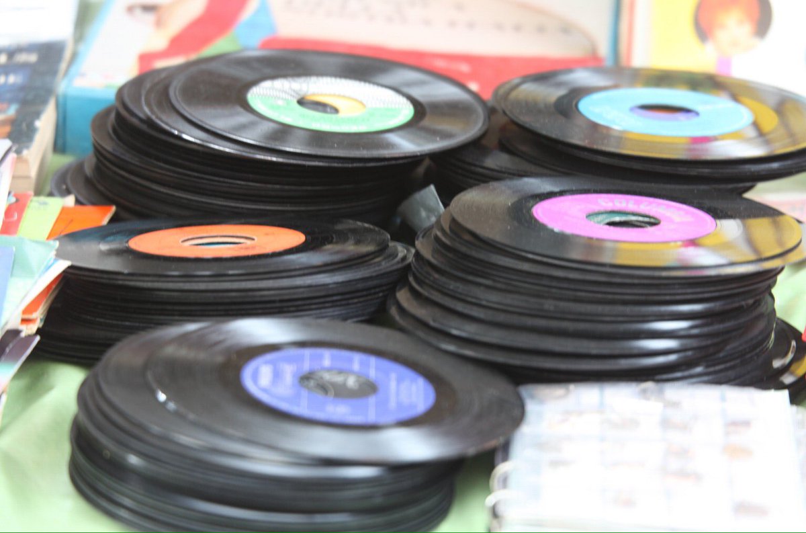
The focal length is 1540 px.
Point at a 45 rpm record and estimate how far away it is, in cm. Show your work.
Position in the image: (309, 390)
Edges: (96, 370), (521, 412)
Apparent size = √((521 − 96)² + (412 − 370)²) = 427 px
Real size ≈ 16.8 cm
Depth = focal length × real size / apparent size = 1540 × 16.8 / 427 = 60.6 cm
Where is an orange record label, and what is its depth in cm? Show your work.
Position in the image: (217, 240)
Edges: (129, 243), (305, 237)
Apparent size = √((305 − 129)² + (243 − 237)²) = 176 px
Real size ≈ 8.7 cm
Depth = focal length × real size / apparent size = 1540 × 8.7 / 176 = 76.1 cm
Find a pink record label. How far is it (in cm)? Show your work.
Position in the image: (624, 211)
Edges: (532, 211), (716, 224)
Apparent size = √((716 − 532)² + (224 − 211)²) = 184 px
Real size ≈ 8.6 cm
Depth = focal length × real size / apparent size = 1540 × 8.6 / 184 = 72.0 cm
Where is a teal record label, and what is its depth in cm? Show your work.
Position in the image: (665, 111)
Edges: (577, 105), (753, 117)
Apparent size = √((753 − 577)² + (117 − 105)²) = 176 px
Real size ≈ 10.0 cm
Depth = focal length × real size / apparent size = 1540 × 10.0 / 176 = 87.5 cm
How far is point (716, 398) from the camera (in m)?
0.65
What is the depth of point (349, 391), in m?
0.61
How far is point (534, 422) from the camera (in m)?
0.64
